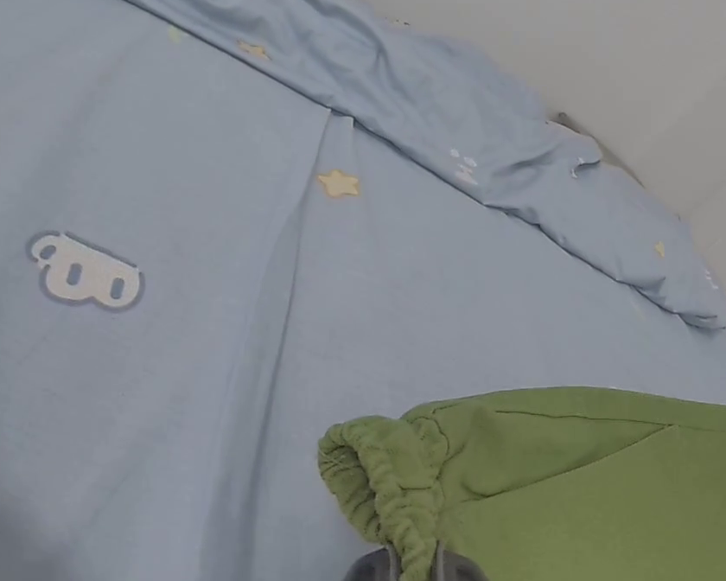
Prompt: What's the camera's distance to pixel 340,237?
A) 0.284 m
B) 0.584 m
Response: A

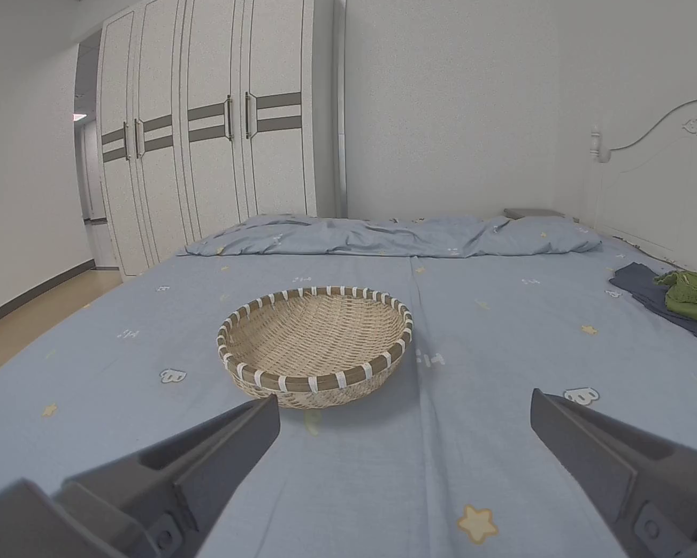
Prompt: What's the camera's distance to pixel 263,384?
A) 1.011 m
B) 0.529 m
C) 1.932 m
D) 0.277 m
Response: D

